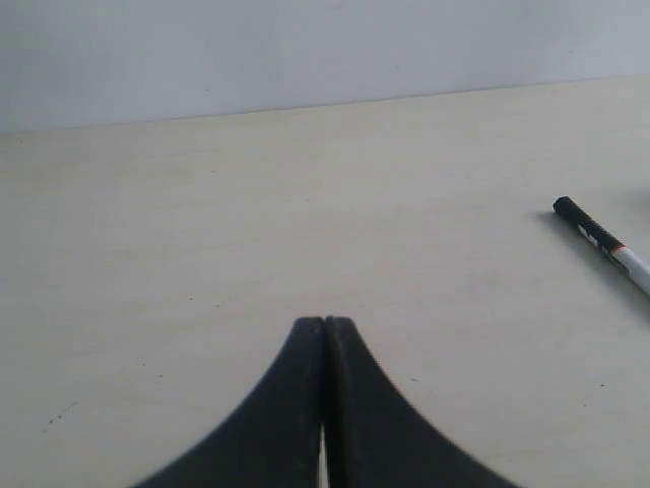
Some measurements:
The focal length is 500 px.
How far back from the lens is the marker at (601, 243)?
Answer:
Depth: 15.6 in.
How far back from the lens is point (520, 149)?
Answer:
Depth: 21.5 in.
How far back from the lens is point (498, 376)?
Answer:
Depth: 12.2 in.
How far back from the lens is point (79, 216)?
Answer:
Depth: 18.5 in.
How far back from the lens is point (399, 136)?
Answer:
Depth: 23.0 in.
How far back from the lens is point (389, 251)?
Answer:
Depth: 16.2 in.
